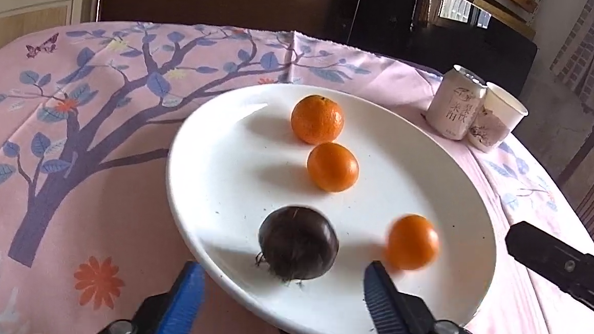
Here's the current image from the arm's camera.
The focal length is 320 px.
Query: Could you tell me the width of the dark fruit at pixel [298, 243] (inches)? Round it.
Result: 2 in wide.
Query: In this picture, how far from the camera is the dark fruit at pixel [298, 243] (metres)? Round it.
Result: Approximately 0.16 m.
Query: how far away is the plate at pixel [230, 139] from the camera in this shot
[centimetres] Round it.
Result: The plate at pixel [230, 139] sits about 25 cm away.
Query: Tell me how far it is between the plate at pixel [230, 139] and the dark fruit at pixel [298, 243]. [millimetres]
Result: Close to 122 mm.
